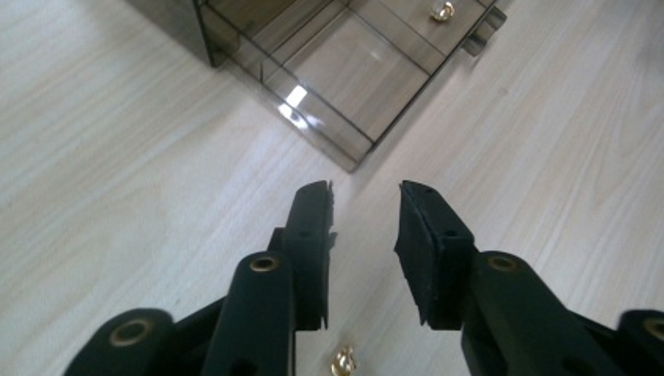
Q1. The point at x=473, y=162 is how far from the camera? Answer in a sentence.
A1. Seen from the camera, the point at x=473, y=162 lies at a depth of 18.6 cm.

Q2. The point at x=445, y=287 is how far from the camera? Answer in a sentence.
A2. Seen from the camera, the point at x=445, y=287 lies at a depth of 7.7 cm.

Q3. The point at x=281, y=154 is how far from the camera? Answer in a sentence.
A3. Seen from the camera, the point at x=281, y=154 lies at a depth of 16.8 cm.

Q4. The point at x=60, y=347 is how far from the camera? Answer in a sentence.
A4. Seen from the camera, the point at x=60, y=347 lies at a depth of 13.2 cm.

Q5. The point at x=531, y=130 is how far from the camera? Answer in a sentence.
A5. Seen from the camera, the point at x=531, y=130 lies at a depth of 19.8 cm.

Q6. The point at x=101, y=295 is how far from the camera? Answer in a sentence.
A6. Seen from the camera, the point at x=101, y=295 lies at a depth of 13.9 cm.

